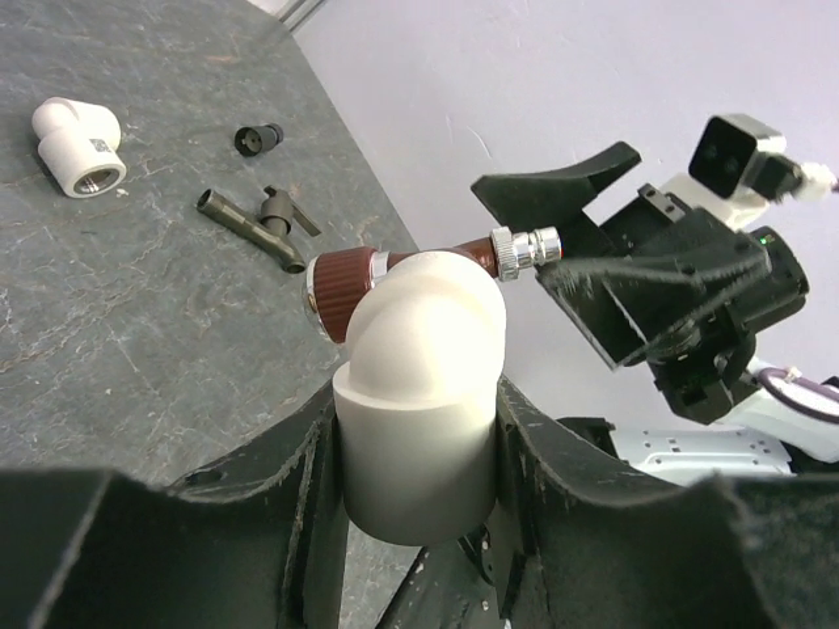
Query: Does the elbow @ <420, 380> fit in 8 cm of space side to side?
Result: yes
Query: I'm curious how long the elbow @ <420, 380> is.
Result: 2.6 in.
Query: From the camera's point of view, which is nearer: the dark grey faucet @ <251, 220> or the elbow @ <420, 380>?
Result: The elbow, I think.
